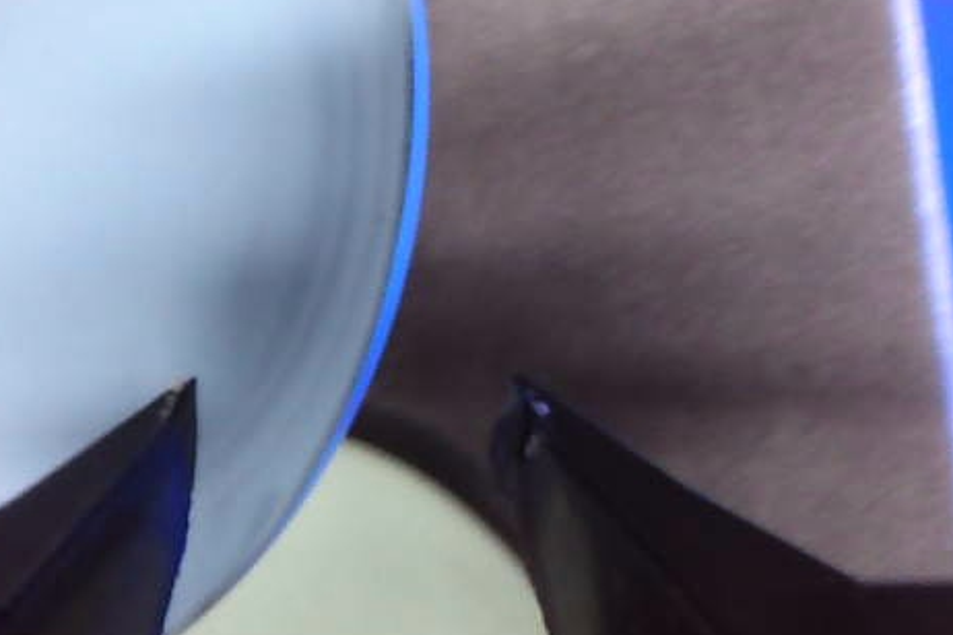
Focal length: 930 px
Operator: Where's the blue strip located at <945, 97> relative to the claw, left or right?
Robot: right
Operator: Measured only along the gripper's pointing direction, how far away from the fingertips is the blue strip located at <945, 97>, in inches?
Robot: 4 in
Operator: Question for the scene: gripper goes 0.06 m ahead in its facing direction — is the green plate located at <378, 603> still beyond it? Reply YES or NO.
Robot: YES
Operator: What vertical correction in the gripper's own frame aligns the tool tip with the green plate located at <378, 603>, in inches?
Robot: 6 in down
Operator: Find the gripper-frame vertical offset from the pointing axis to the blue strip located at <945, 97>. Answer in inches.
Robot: 1 in up
